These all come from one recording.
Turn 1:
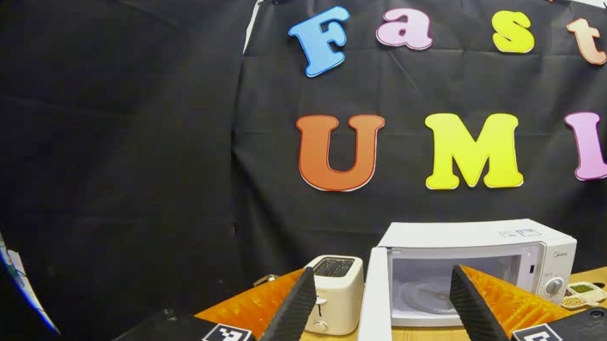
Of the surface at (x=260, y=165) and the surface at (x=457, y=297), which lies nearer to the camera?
the surface at (x=457, y=297)
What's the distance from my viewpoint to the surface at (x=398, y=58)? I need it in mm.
828 mm
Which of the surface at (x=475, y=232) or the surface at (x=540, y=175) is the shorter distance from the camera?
the surface at (x=475, y=232)
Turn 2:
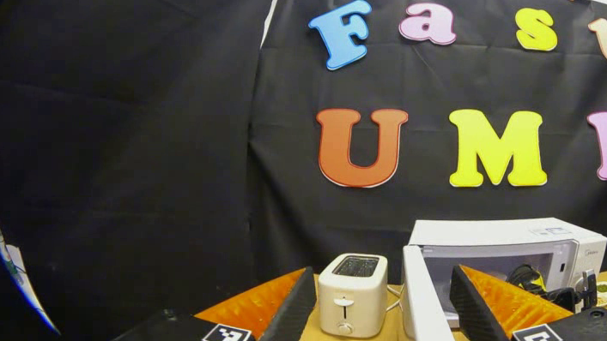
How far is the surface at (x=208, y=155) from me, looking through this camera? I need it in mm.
816 mm
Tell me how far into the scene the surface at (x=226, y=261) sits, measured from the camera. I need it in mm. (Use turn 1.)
886 mm
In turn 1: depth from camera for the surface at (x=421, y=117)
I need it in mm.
794 mm
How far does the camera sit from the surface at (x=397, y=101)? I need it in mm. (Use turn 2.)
802 mm
